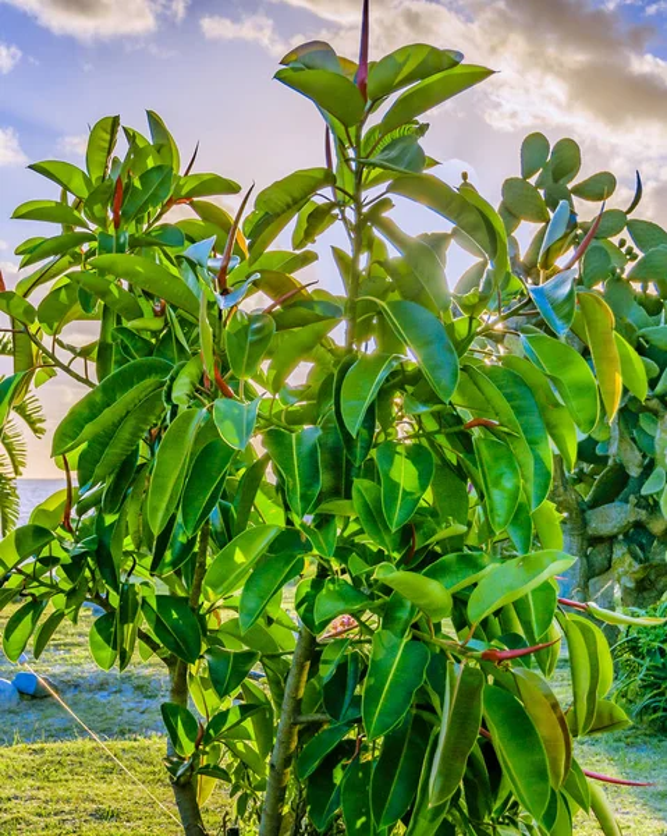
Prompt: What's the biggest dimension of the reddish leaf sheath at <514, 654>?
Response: Roughly 0.13 meters

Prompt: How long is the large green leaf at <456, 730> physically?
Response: Roughly 0.22 meters

